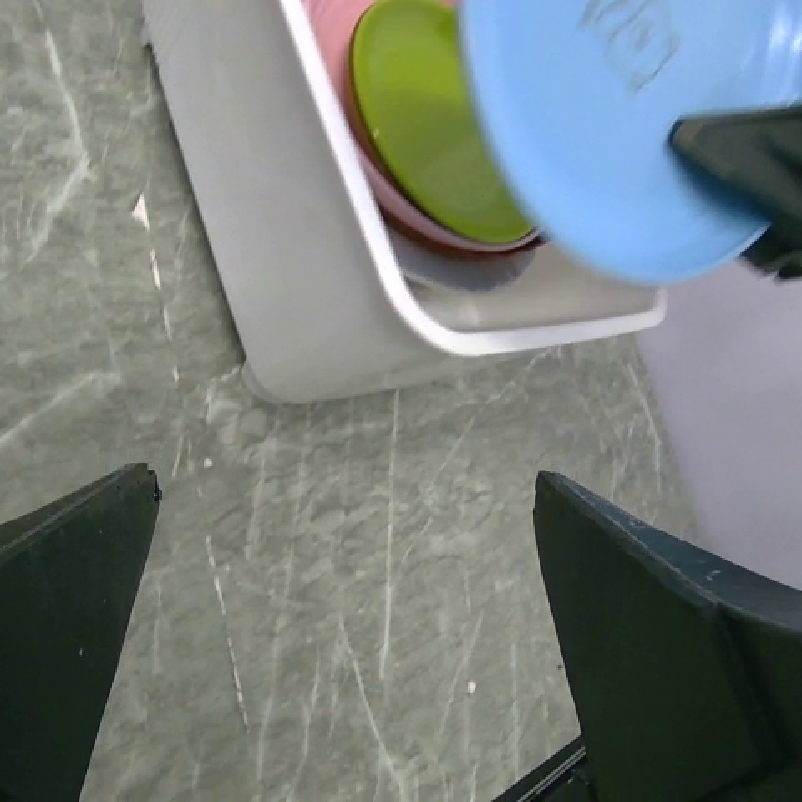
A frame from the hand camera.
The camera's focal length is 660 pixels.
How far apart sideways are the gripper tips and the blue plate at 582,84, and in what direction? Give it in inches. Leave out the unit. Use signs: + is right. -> 3.4
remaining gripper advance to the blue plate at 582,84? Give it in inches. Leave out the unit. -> 6.9
